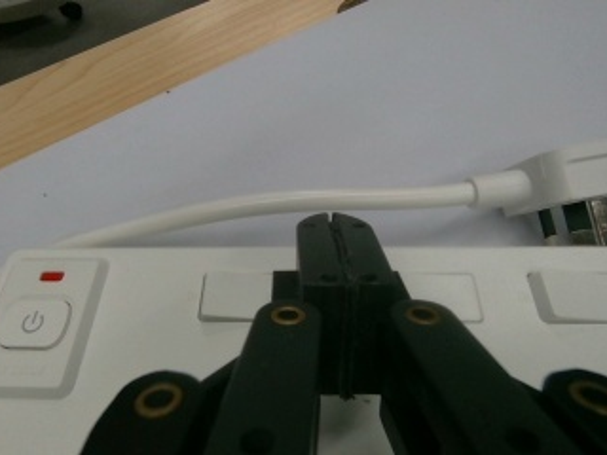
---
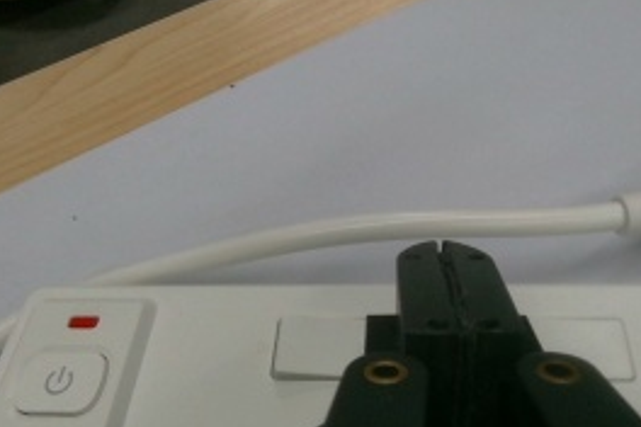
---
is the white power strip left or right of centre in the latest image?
left
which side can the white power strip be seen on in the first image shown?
left
